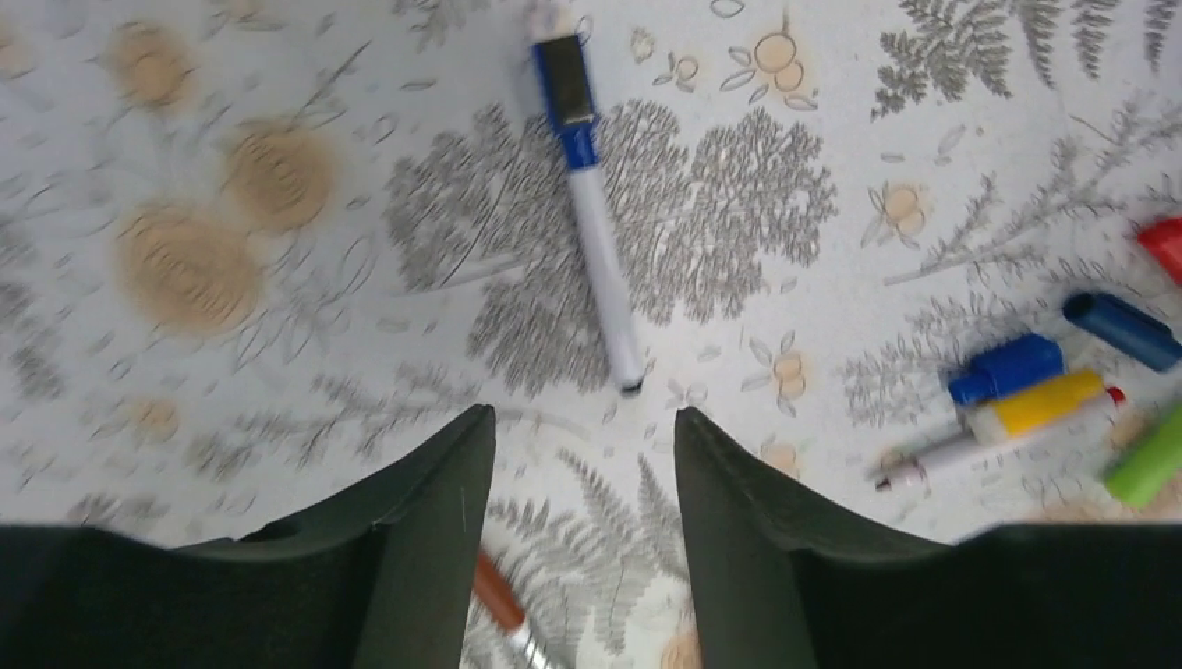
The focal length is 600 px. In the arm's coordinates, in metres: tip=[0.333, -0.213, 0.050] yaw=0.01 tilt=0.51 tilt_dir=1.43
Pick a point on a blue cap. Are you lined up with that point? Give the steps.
Blue cap: at (1097, 312)
Spot straight below the gripper: (573, 350)
Error right in the image ~ 0.168 m
Error up in the image ~ 0.012 m
Image right, in the arm's axes = (cos(yaw), sin(yaw)) = (cos(0.01), sin(0.01)) = (1.000, 0.010)
Image up, in the arm's axes = (-sin(yaw), cos(yaw)) = (-0.010, 1.000)
Move = error right * image right + error up * image up = 0.168 * (1.000, 0.010) + 0.012 * (-0.010, 1.000) = (0.168, 0.014) m
Target = tip + move = (0.333, -0.213) + (0.168, 0.014) = (0.501, -0.199) m
Length of the move = sqrt(0.168**2 + 0.014**2) = 0.169 m
Lined up (within 0.02 m)? 0.169 >= 0.02, so no
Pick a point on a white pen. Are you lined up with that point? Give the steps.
White pen: at (552, 31)
Spot straight below the gripper: (573, 350)
Error right in the image ~ -0.005 m
Error up in the image ~ 0.091 m
Image right, in the arm's axes = (cos(yaw), sin(yaw)) = (cos(0.01), sin(0.01)) = (1.000, 0.010)
Image up, in the arm's axes = (-sin(yaw), cos(yaw)) = (-0.010, 1.000)
Move = error right * image right + error up * image up = -0.005 * (1.000, 0.010) + 0.091 * (-0.010, 1.000) = (-0.006, 0.091) m
Target = tip + move = (0.333, -0.213) + (-0.006, 0.091) = (0.327, -0.122) m
Length of the move = sqrt((-0.006)**2 + 0.091**2) = 0.091 m
Lined up (within 0.02 m)? 0.091 >= 0.02, so no
